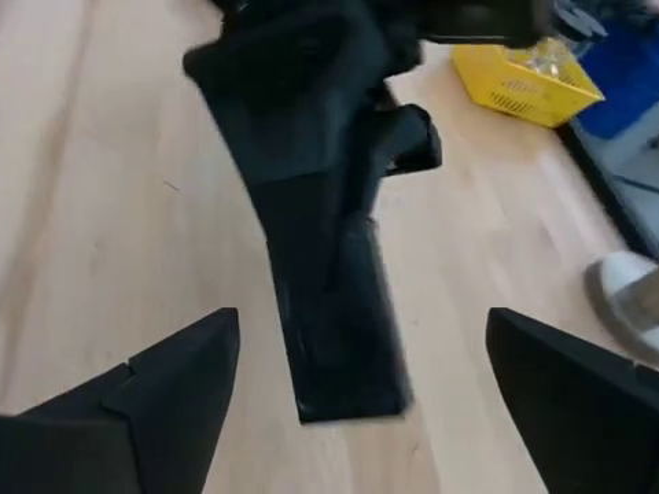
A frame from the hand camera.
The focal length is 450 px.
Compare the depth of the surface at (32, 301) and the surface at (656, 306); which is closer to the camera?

the surface at (32, 301)

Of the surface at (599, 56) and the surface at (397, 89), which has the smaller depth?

the surface at (397, 89)

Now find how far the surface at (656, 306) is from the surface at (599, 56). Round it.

305 cm

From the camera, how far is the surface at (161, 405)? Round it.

7 cm

